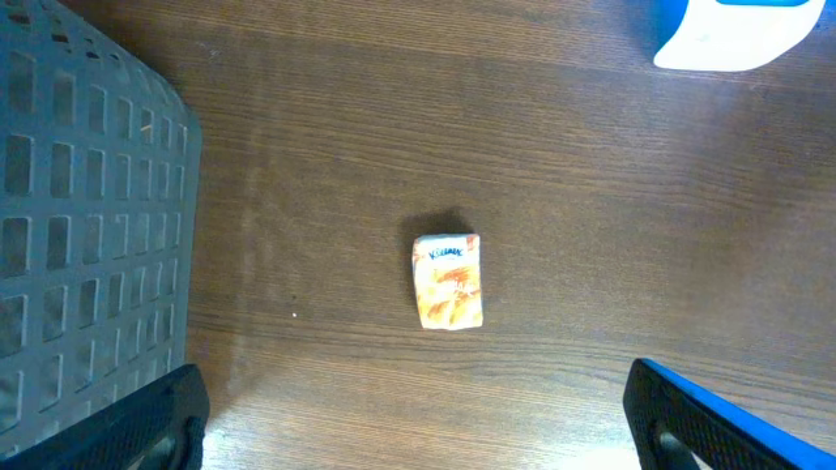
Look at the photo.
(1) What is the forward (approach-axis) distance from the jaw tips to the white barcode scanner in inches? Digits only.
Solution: 10.5
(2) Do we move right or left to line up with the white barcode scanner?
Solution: right
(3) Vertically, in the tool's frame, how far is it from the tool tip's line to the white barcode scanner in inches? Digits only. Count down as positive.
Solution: -2.7
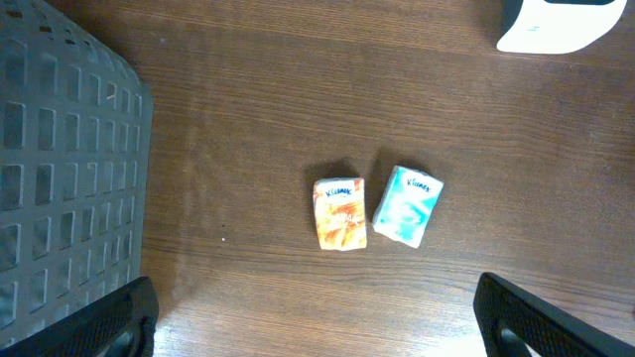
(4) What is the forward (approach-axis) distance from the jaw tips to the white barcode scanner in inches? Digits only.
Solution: 10.5
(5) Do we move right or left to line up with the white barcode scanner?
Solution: right
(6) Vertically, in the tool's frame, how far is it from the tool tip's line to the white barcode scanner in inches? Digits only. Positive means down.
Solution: -2.7
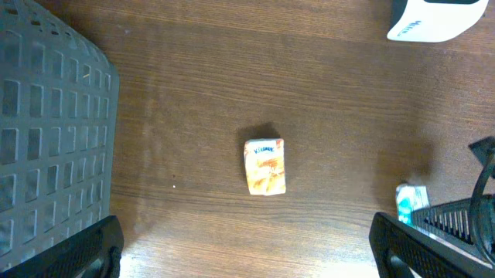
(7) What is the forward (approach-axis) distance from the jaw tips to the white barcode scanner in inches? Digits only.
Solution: 10.4
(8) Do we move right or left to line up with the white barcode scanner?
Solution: right
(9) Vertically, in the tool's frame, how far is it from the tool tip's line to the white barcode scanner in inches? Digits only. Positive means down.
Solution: -2.7
